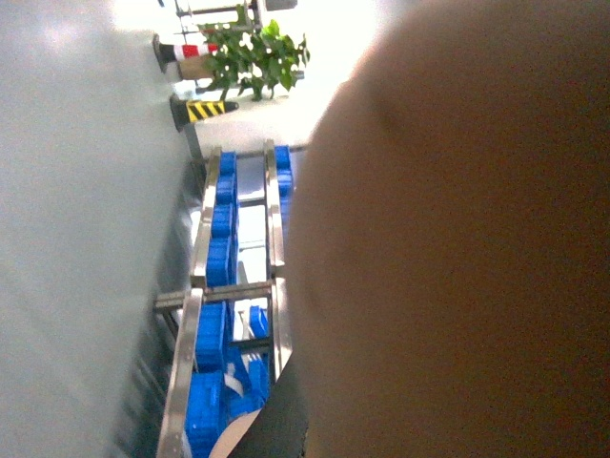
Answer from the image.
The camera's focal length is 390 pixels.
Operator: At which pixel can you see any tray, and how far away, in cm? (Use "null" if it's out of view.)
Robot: (457, 239), 6 cm
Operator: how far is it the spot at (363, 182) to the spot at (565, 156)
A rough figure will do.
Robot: 3 cm.
